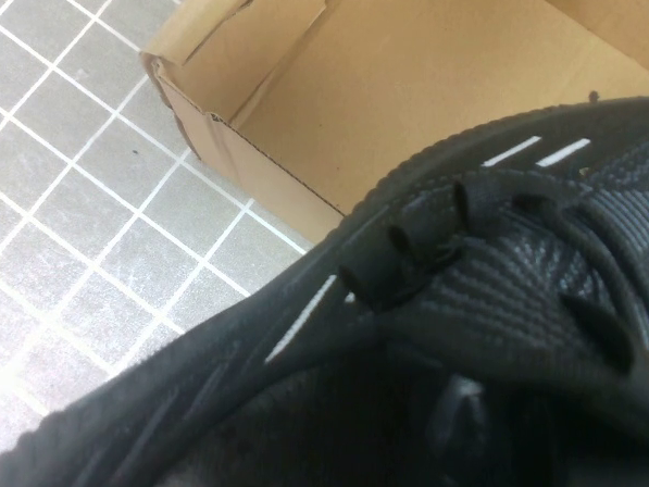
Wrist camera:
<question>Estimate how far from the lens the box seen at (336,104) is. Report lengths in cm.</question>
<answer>38.8 centimetres.</answer>
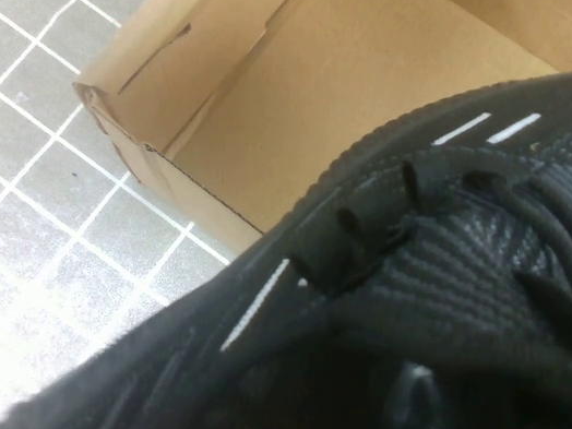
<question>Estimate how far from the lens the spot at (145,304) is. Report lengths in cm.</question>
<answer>36.8 centimetres.</answer>
